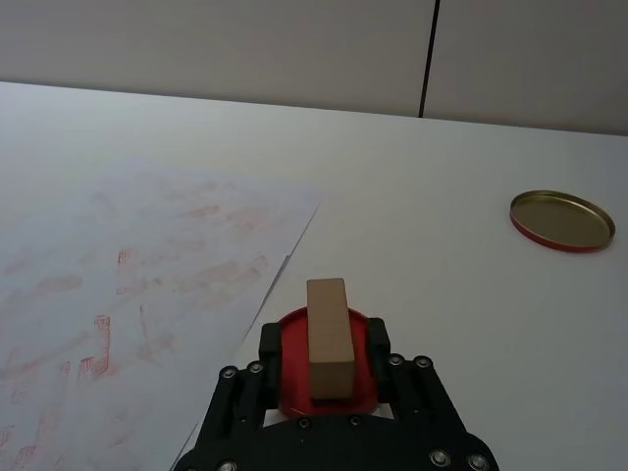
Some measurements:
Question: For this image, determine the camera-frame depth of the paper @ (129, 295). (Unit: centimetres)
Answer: 24.2 cm

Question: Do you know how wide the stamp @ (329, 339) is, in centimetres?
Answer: 1.8 cm

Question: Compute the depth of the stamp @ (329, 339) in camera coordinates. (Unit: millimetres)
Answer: 160 mm

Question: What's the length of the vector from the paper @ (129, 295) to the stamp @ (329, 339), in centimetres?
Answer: 14.7 cm

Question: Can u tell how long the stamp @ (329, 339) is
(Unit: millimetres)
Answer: 51 mm

